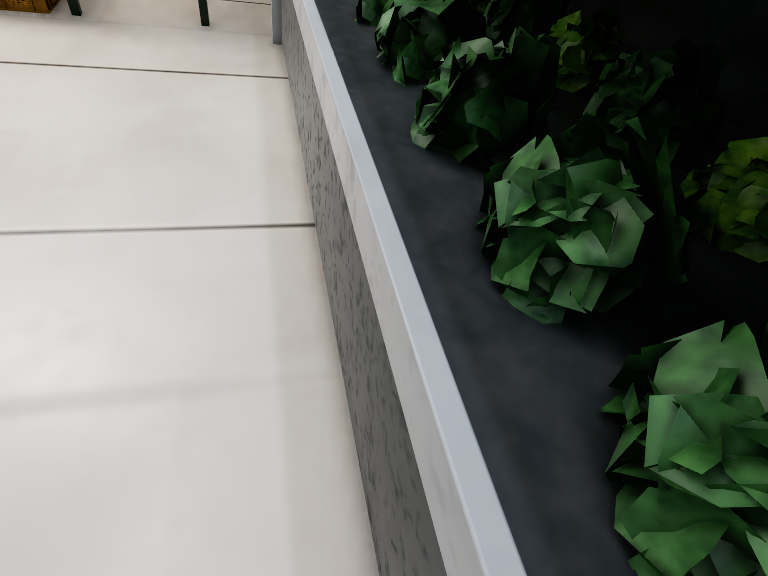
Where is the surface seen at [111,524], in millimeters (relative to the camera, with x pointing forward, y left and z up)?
(635, 389, -337)

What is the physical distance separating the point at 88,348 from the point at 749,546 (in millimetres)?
941

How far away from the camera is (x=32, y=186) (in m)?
1.094

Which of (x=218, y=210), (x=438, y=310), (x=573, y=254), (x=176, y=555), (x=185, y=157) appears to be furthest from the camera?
(x=185, y=157)

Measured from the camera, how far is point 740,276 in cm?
55.1

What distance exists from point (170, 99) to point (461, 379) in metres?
1.519

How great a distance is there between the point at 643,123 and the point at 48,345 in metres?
1.096

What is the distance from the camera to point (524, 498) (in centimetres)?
32.4

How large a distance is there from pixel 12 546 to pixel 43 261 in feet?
1.875

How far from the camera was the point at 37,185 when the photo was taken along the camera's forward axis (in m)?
1.100

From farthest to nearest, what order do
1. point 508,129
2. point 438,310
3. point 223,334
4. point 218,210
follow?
point 218,210
point 223,334
point 508,129
point 438,310

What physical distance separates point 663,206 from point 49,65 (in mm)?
1913

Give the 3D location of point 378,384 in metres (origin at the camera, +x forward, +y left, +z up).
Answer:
(0.569, 0.007, -0.123)

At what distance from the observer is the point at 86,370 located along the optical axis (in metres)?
0.788

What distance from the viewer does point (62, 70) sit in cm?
151.0

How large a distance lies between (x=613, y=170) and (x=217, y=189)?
40.88 inches

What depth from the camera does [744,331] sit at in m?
0.316

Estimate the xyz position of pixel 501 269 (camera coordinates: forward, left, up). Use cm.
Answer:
(45.6, -12.0, 1.9)

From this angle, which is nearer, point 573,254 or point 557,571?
point 557,571

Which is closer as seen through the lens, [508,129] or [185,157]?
[508,129]

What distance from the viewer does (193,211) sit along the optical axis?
111.8 cm

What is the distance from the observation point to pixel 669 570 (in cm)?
28.4

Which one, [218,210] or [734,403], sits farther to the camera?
[218,210]
